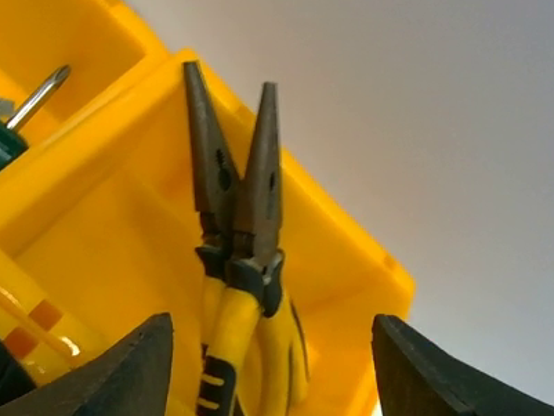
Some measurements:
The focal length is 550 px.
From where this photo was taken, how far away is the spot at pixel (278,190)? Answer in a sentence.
From where the picture was taken, the spot at pixel (278,190) is about 0.216 m away.
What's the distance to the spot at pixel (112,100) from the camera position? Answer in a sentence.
The estimated depth of the spot at pixel (112,100) from the camera is 0.190 m.
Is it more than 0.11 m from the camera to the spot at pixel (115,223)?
yes
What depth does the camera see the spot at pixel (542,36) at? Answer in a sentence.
Measured from the camera, the spot at pixel (542,36) is 0.209 m away.
